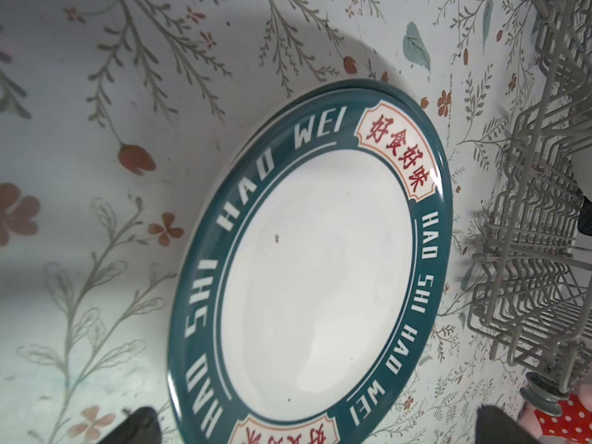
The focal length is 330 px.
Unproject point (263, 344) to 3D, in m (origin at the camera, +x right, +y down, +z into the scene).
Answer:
(-0.014, 0.052, 0.146)

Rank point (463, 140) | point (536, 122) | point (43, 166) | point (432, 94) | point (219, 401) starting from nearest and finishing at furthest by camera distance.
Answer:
point (43, 166) < point (219, 401) < point (432, 94) < point (463, 140) < point (536, 122)

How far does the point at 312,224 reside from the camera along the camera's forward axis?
151 millimetres

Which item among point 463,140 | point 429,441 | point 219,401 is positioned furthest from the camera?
point 429,441

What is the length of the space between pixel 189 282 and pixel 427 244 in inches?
5.71

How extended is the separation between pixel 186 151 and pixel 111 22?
1.58 inches

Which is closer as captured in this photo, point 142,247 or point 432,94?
point 142,247

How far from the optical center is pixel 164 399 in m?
0.138

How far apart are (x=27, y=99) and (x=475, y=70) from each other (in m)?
0.240

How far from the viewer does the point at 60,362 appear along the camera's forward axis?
116mm

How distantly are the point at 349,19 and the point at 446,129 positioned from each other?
0.324 ft

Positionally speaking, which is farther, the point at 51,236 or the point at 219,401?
the point at 219,401

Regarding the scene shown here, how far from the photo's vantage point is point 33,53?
99mm

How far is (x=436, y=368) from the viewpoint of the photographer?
0.923ft

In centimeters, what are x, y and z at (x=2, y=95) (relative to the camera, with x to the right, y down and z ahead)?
(-7.8, -3.2, 9.7)

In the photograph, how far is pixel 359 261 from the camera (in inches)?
6.83

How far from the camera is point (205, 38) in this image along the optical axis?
0.121m

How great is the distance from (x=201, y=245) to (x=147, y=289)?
0.126ft

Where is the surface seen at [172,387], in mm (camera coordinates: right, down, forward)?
(-39, 51, 108)

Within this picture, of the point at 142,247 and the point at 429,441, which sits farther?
the point at 429,441

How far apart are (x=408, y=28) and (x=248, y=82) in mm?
101

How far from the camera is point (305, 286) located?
0.508 ft

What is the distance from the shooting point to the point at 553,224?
37.2 centimetres
